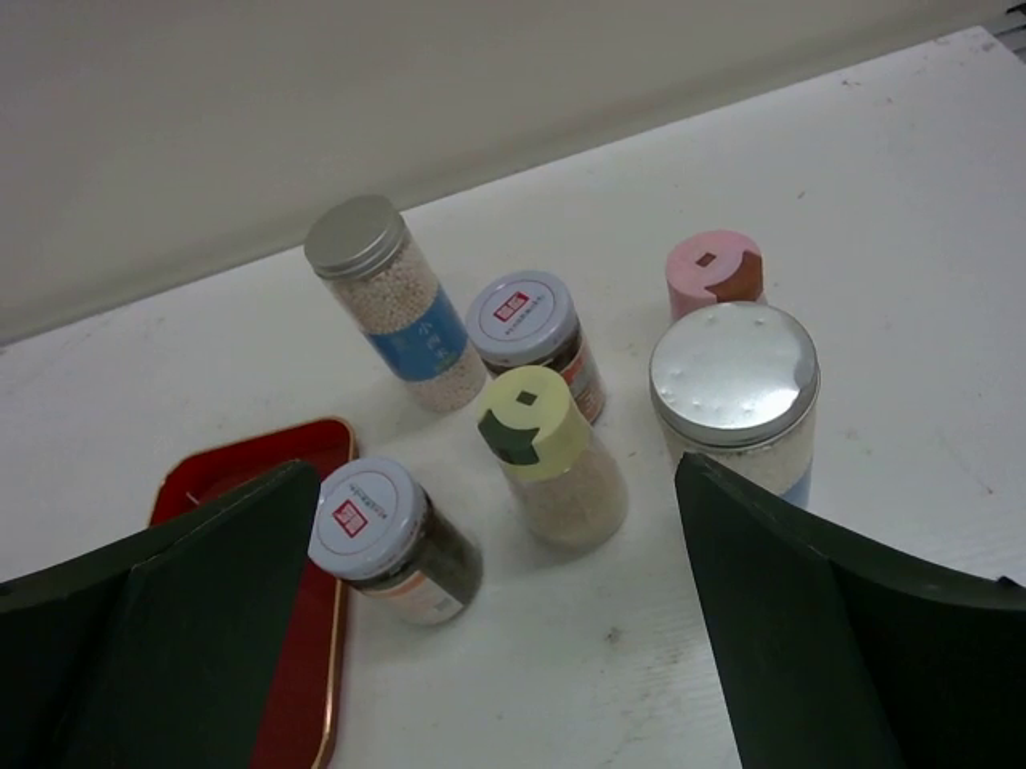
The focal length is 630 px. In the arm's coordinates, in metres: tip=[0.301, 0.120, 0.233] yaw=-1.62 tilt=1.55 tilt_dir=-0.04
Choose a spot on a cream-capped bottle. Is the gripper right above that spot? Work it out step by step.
Cream-capped bottle: pixel (545, 450)
Going straight down, the gripper lands at: (655, 687)
Offset right in the image ≈ -0.021 m
Offset up in the image ≈ 0.079 m
Image right, in the arm's axes = (cos(yaw), sin(yaw)) = (cos(-1.62), sin(-1.62)) = (-0.049, -0.999)
Image up, in the arm's axes = (-sin(yaw), cos(yaw)) = (0.999, -0.049)
Move = offset right × image right + offset up × image up = -0.021 × (-0.049, -0.999) + 0.079 × (0.999, -0.049) = (0.080, 0.017) m
Goal = tip + move = (0.301, 0.120) + (0.080, 0.017) = (0.381, 0.137) m
Length of the move = √(0.080² + 0.017²) = 0.082 m
Lined up (within 0.02 m)? 0.082 ≥ 0.02, so no
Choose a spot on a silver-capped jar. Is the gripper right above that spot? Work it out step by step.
Silver-capped jar: pixel (736, 393)
Going straight down, the gripper lands at: (655, 687)
Offset right in the image ≈ 0.062 m
Offset up in the image ≈ 0.058 m
Image right, in the arm's axes = (cos(yaw), sin(yaw)) = (cos(-1.62), sin(-1.62)) = (-0.049, -0.999)
Image up, in the arm's axes = (-sin(yaw), cos(yaw)) = (0.999, -0.049)
Move = offset right × image right + offset up × image up = 0.062 × (-0.049, -0.999) + 0.058 × (0.999, -0.049) = (0.055, -0.065) m
Goal = tip + move = (0.301, 0.120) + (0.055, -0.065) = (0.356, 0.055) m
Length of the move = √(0.055² + (-0.065)²) = 0.085 m
Lined up (within 0.02 m)? 0.085 ≥ 0.02, so no
